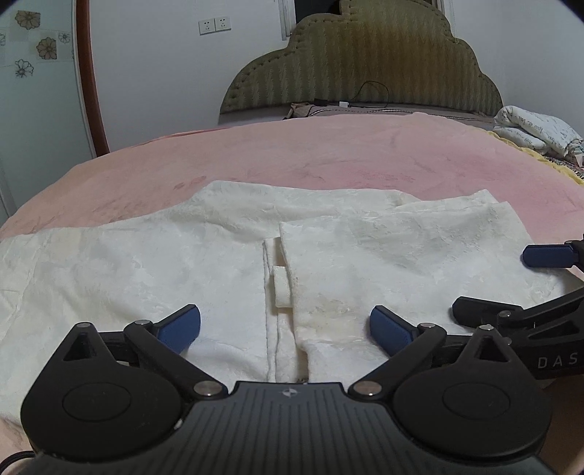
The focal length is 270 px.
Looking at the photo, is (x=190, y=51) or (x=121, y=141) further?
(x=121, y=141)

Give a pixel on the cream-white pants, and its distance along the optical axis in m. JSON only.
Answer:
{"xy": [153, 263], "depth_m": 0.183}

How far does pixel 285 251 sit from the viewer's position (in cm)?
16.7

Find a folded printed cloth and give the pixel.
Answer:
(537, 128)

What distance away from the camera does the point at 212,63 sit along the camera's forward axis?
3.948 ft

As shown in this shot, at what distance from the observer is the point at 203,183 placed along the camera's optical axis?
0.362 meters

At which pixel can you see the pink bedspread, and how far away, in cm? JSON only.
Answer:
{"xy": [328, 154], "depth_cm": 43.1}

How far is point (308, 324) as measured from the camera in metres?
0.141

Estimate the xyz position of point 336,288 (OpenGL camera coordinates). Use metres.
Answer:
(0.026, -0.024, -0.154)

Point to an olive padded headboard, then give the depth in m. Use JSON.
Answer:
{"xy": [365, 61], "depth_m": 1.275}

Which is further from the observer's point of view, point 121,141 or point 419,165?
point 121,141

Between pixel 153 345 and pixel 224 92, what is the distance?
5.077 feet

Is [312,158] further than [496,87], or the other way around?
[496,87]

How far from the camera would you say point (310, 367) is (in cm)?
12.2

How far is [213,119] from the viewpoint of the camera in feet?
4.532

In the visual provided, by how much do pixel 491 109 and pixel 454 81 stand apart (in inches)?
18.84

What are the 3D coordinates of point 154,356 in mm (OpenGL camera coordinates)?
(-42, -34, -70)

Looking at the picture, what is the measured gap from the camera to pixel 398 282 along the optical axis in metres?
0.163

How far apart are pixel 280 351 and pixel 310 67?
1.530 metres

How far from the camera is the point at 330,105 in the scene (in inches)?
49.45

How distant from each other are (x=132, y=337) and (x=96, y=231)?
18.0cm
